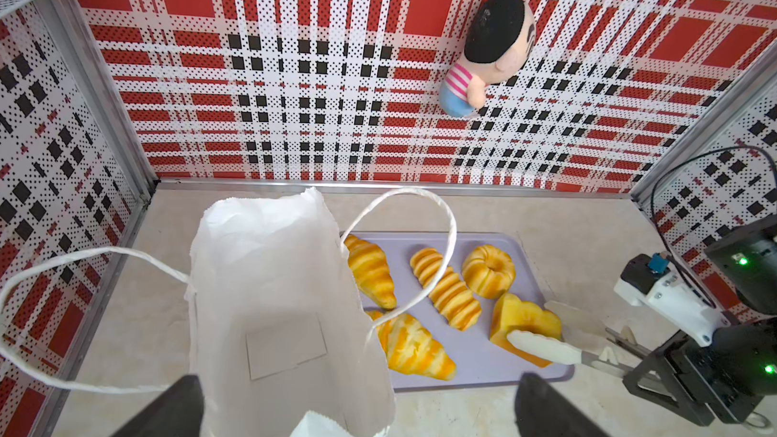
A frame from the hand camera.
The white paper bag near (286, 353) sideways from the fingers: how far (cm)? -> 10.3 cm left
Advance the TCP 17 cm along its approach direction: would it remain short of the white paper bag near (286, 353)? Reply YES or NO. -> YES
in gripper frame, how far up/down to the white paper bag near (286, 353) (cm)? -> 30.5 cm down
